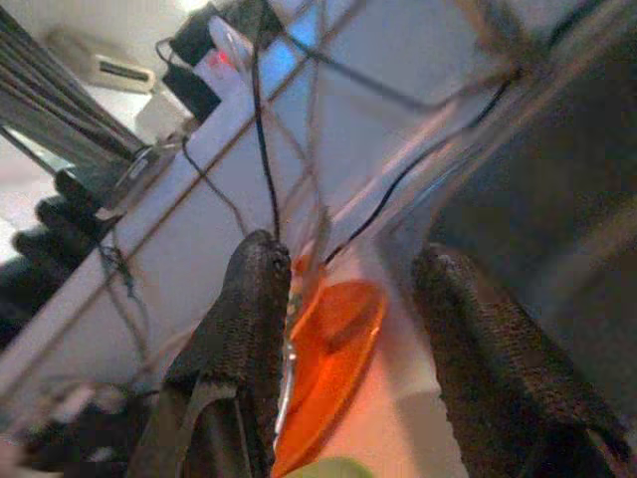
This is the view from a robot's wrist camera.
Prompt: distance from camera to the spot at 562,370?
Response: Its depth is about 2.4 inches.

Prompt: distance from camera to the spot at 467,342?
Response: Its depth is about 2.8 inches.

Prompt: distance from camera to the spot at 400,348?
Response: Its depth is about 10.9 inches.

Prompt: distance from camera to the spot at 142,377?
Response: Its depth is about 23.0 inches.

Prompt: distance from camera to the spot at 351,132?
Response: Its depth is about 19.2 inches.

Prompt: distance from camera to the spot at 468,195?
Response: Its depth is about 16.1 inches.

